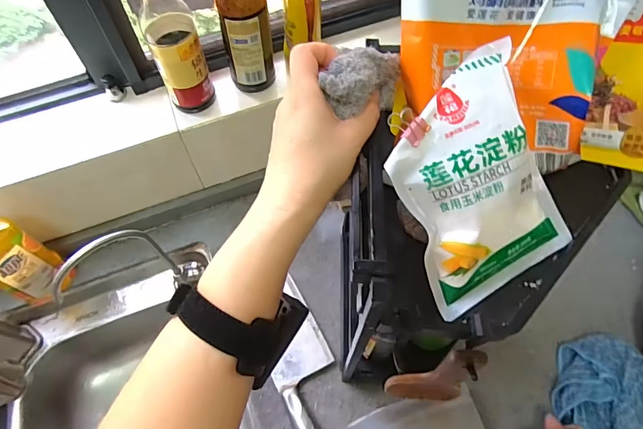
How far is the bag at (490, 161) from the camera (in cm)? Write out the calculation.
Opposite edges: (508, 37), (449, 321)
Real size ≈ 20.6 cm
Size in pixels = √((508 - 449)² + (321 - 37)²) = 290 px
Focal length ≈ 410 px
Depth = focal length × real size / size in pixels = 410 × 20.6 / 290 = 29.1 cm
